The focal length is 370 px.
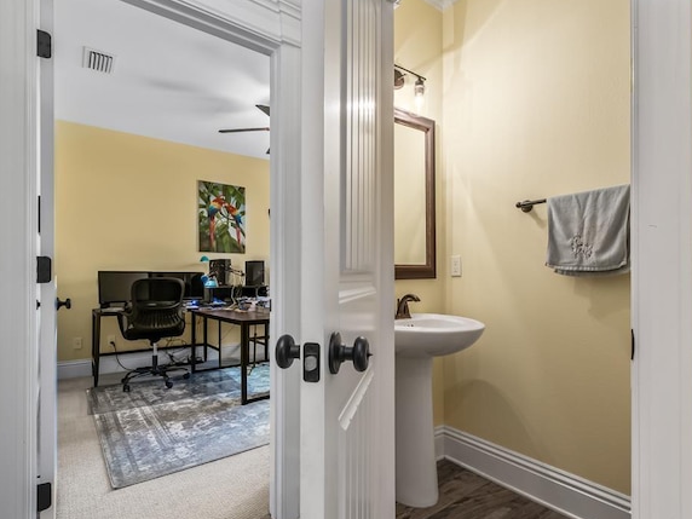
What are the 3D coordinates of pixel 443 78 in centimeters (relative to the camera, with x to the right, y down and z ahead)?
(57, -105, 218)

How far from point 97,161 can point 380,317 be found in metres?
4.09

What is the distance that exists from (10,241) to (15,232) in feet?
0.09

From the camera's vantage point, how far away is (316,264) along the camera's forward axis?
2.00 ft

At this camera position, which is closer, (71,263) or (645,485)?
(645,485)

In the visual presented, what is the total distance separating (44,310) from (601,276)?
206cm

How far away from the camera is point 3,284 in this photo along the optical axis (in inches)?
42.5

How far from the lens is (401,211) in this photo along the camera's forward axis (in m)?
2.01

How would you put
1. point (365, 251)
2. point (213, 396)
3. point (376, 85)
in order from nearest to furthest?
point (365, 251)
point (376, 85)
point (213, 396)

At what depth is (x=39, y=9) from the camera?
120 cm

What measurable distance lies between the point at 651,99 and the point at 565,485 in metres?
1.67

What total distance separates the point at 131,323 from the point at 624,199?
12.7 feet

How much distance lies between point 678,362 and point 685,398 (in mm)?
53

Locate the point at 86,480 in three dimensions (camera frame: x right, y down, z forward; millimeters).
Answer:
(-1350, 1158, 1949)

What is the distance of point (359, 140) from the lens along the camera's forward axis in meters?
0.90

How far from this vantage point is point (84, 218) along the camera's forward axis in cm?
394

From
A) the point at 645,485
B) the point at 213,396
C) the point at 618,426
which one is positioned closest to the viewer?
the point at 645,485

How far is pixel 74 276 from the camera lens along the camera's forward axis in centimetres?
389

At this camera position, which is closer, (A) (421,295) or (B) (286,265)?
(B) (286,265)

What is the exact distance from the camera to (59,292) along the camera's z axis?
3.84m

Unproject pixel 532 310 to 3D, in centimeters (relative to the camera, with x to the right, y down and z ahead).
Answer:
(90, 25, 176)

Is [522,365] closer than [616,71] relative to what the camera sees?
No

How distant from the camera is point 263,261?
4.89 metres
